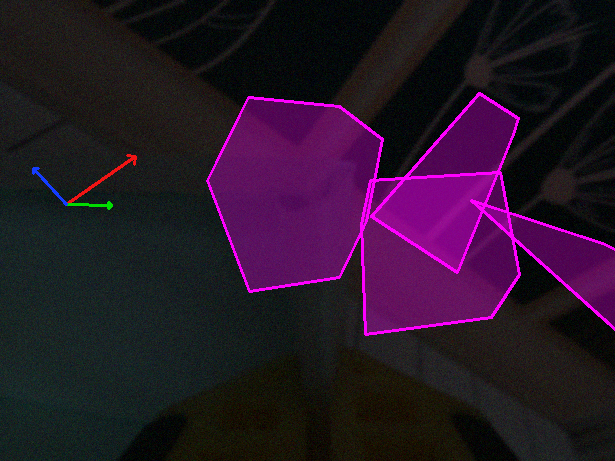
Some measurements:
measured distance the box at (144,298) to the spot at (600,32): 15.2 inches
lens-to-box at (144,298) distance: 5.6 inches
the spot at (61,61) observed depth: 15.9 inches
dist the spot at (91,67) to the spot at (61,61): 1.3 inches
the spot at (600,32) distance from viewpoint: 11.9 inches
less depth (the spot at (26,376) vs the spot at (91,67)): The spot at (26,376)
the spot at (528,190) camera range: 15.4 inches
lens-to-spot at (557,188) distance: 15.1 inches
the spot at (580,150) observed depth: 14.1 inches
